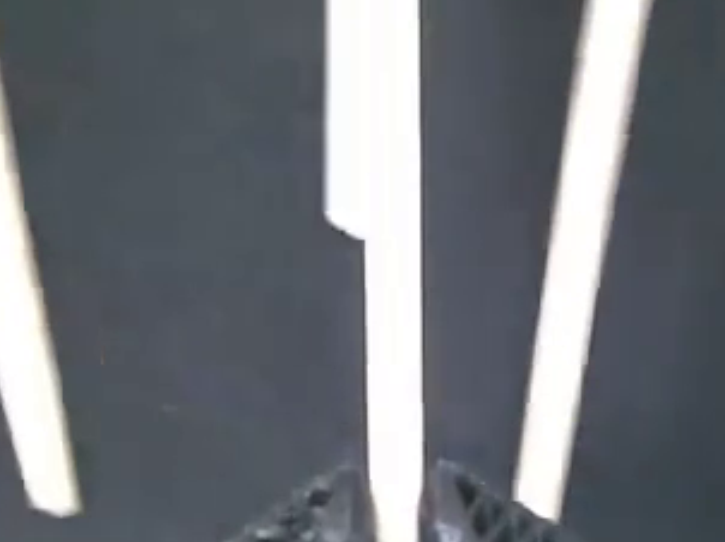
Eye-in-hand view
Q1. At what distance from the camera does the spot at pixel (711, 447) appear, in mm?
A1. 198 millimetres

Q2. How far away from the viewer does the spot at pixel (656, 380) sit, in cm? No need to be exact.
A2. 20 centimetres

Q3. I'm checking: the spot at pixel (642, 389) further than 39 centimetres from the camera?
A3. no

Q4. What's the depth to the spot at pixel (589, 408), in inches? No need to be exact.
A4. 8 inches

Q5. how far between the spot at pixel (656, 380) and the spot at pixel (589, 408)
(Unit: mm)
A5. 14 millimetres

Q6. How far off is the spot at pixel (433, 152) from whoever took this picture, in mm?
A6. 185 millimetres

